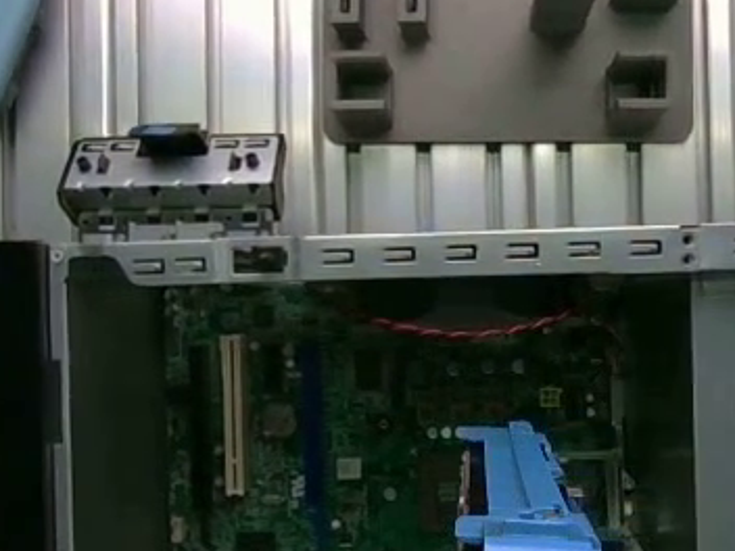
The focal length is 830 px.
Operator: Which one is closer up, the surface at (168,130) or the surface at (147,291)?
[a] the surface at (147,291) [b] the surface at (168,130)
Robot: b
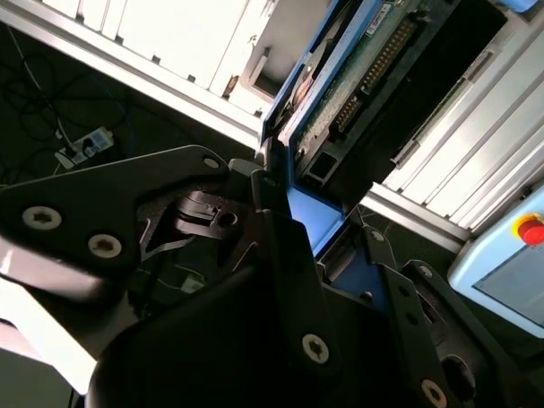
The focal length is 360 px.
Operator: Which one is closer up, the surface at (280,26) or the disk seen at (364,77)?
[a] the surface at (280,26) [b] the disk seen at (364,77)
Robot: b
